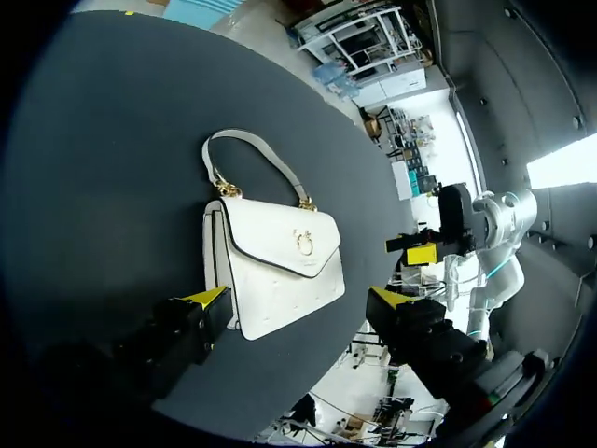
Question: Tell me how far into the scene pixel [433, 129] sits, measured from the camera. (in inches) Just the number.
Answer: 164.6

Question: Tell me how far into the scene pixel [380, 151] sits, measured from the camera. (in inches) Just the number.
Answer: 43.2

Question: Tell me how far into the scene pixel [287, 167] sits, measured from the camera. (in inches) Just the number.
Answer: 11.8

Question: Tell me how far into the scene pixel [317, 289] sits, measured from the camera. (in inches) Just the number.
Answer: 9.4

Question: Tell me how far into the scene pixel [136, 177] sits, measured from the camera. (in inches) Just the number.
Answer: 5.4

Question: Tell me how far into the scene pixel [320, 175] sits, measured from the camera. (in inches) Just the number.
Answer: 16.2

